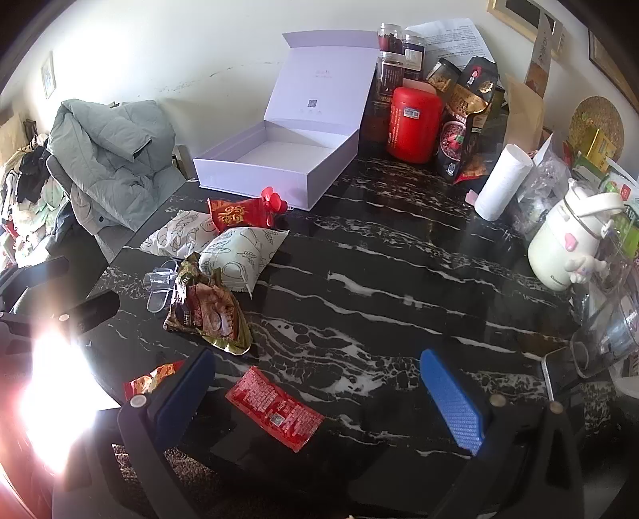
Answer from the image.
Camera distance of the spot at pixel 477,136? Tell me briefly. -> Looks like 0.349 meters.
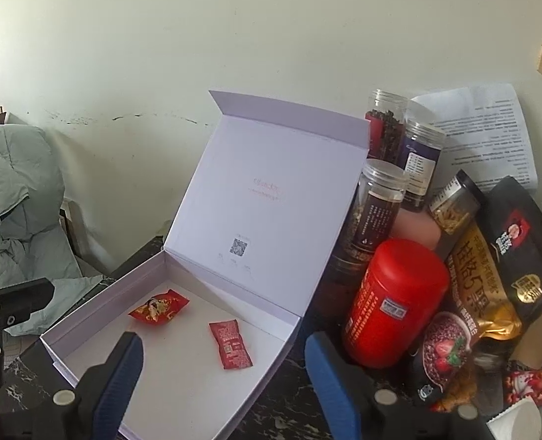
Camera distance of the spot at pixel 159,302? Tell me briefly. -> Looks like 0.370 meters.
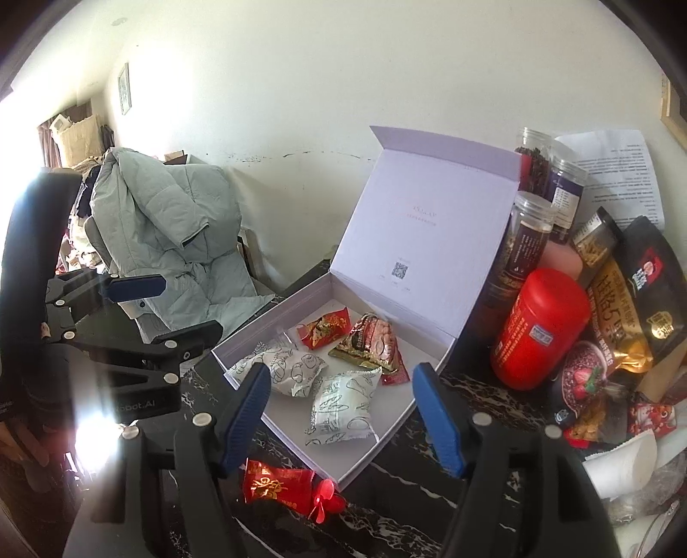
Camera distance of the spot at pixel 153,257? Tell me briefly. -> Looks like 0.615 meters.
